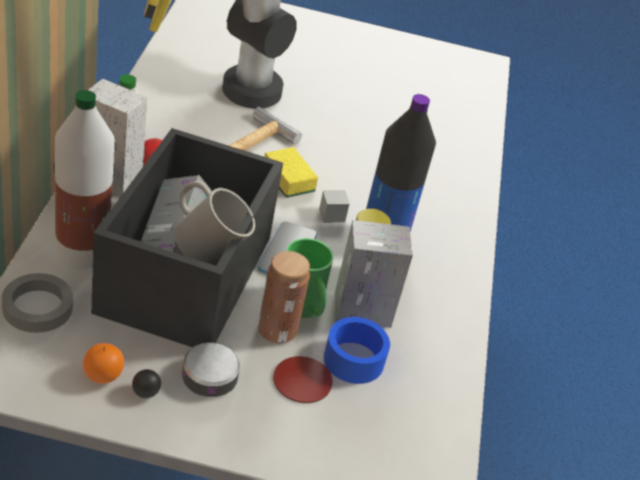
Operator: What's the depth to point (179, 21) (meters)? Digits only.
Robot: 2.35
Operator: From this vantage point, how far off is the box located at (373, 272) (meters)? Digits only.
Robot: 1.64
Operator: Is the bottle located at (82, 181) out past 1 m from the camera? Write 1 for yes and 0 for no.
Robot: 1
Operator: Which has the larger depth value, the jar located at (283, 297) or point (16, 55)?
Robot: point (16, 55)
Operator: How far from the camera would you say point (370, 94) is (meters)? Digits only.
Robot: 2.25
